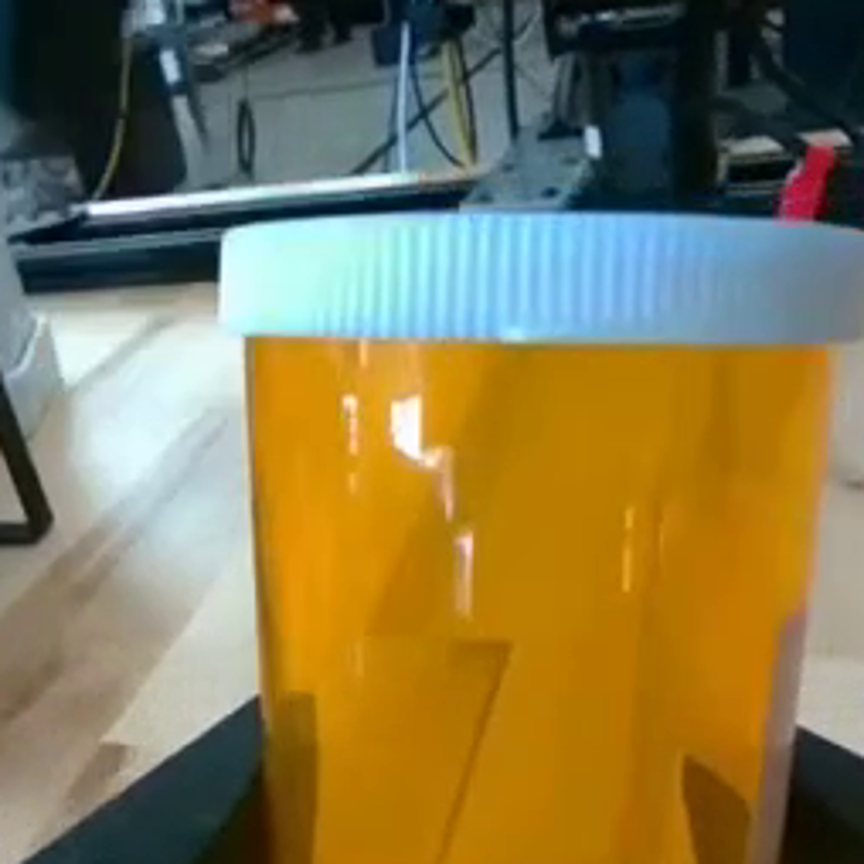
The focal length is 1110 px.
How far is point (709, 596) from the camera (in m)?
0.075
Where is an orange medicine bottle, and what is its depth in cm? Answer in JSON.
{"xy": [528, 610], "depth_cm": 7.3}
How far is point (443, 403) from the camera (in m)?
0.069
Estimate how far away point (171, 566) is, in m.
0.316
